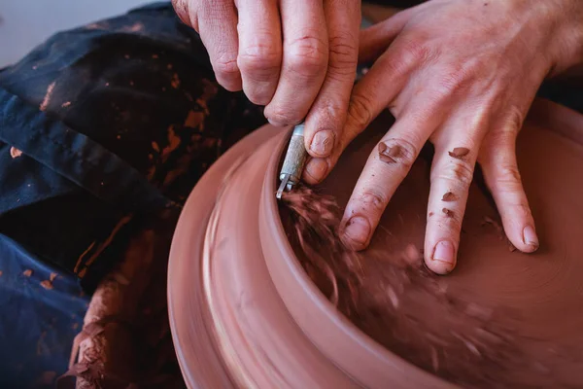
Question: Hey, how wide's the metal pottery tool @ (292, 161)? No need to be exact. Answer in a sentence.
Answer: A gripper closing on the metal pottery tool @ (292, 161) needs an opening of about 1 centimetre.

